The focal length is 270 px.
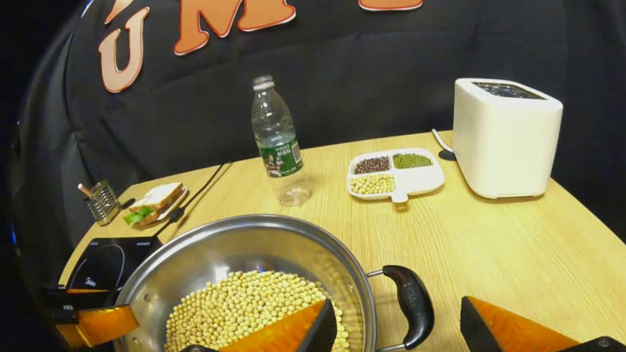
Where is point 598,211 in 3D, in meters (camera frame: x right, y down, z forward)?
(0.813, 0.111, 0.421)

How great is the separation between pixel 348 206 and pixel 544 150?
0.967 feet

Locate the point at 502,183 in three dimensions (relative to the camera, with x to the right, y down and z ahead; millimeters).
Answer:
(245, 9, 281)

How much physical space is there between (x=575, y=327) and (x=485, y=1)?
818mm

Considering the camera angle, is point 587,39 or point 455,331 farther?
point 587,39

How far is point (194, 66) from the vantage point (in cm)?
64.5

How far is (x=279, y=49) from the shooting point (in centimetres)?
61.9

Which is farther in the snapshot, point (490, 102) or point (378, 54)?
point (378, 54)

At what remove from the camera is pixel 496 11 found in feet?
1.483

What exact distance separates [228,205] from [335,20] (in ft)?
1.784

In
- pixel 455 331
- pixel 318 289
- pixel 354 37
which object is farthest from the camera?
pixel 354 37

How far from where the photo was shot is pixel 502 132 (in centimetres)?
25.1

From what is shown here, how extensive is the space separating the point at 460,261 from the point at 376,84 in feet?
1.814

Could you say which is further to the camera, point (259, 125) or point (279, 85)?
point (279, 85)

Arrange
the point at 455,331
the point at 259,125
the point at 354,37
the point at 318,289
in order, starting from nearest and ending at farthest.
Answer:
the point at 455,331
the point at 318,289
the point at 259,125
the point at 354,37

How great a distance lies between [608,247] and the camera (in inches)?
5.80

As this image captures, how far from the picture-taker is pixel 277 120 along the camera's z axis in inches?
14.68

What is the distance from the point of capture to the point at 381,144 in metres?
0.591

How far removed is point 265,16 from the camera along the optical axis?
1.860 ft

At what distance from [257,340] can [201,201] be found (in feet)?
1.622

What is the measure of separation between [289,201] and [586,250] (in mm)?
431

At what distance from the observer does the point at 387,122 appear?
2.253 feet

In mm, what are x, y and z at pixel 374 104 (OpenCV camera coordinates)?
(154, -219, 666)
